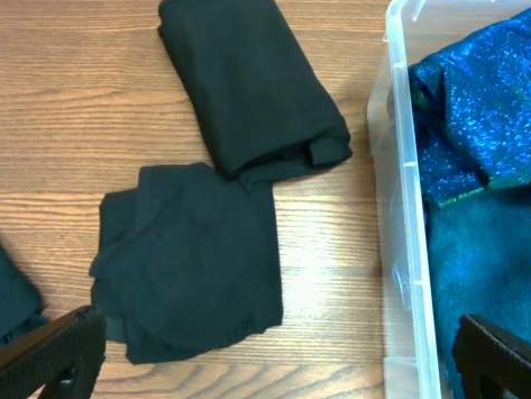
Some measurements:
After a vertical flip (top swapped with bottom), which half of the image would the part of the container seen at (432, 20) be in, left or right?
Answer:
Right
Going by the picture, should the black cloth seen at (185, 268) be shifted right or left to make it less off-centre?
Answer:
Right
